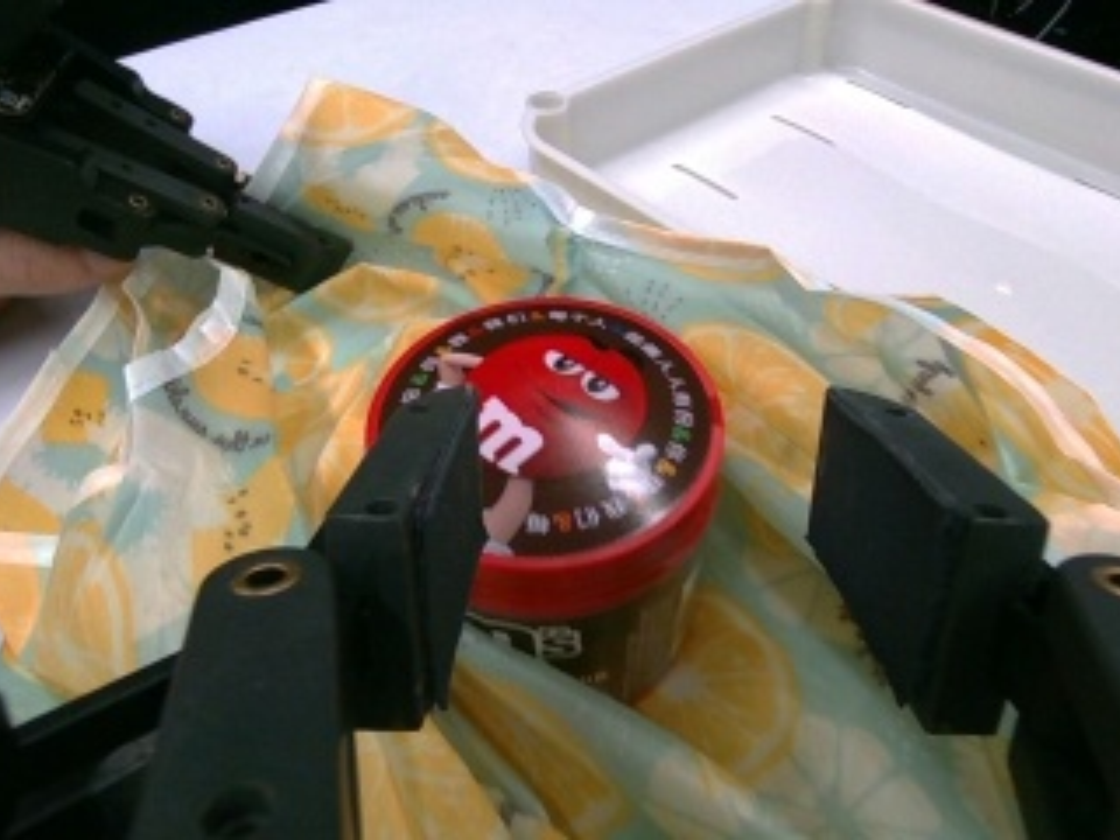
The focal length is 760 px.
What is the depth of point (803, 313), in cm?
18.1
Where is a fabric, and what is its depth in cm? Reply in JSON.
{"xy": [173, 453], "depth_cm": 15.3}
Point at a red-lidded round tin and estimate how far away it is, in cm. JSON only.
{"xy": [603, 418], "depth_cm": 13.6}
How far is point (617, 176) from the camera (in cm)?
31.6
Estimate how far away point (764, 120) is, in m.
0.343
